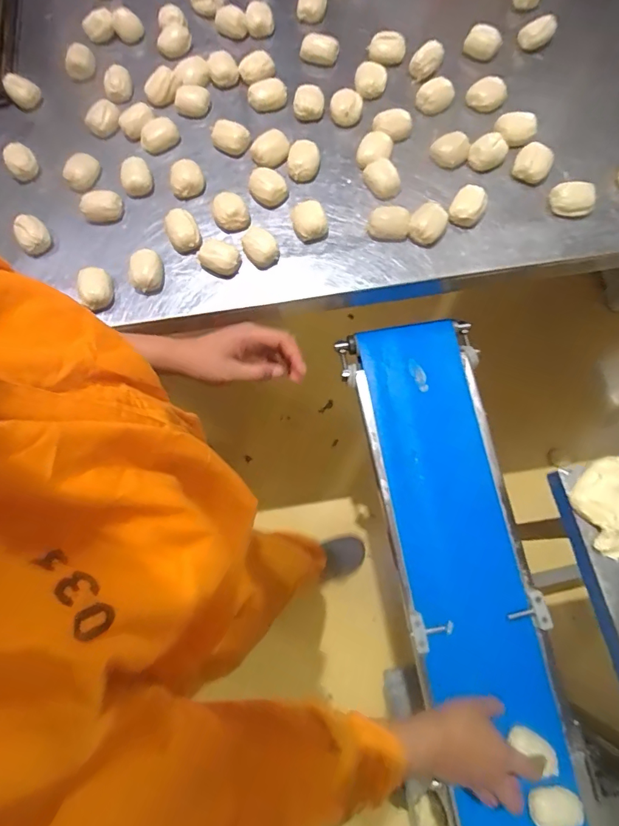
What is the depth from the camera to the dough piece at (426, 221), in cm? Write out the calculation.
Opposite edges: (428, 201), (428, 247)
True size parallel to the image plane ≈ 6.6 cm
Size in the image = 247 - 201 = 46 px
Focal length ≈ 450 px
Distance = focal length * true size / size in the image = 450 * 6.6 / 46 = 64.6 cm
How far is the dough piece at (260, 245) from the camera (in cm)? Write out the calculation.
Opposite edges: (247, 228), (274, 265)
True size parallel to the image plane ≈ 6.5 cm
Size in the image = sqrt((274 - 247)^2 + (265 - 228)^2) = 46 px
Distance = focal length * true size / size in the image = 450 * 6.5 / 46 = 63.6 cm
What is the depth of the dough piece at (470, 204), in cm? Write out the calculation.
Opposite edges: (478, 186), (458, 227)
True size parallel to the image plane ≈ 6.7 cm
Size in the image = sqrt((478 - 458)^2 + (227 - 186)^2) = 46 px
Distance = focal length * true size / size in the image = 450 * 6.7 / 46 = 65.5 cm
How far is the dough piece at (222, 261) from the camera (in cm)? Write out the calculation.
Opposite edges: (198, 251), (239, 268)
True size parallel to the image plane ≈ 6.4 cm
Size in the image = sqrt((239 - 198)^2 + (268 - 251)^2) = 44 px
Distance = focal length * true size / size in the image = 450 * 6.4 / 44 = 65.5 cm
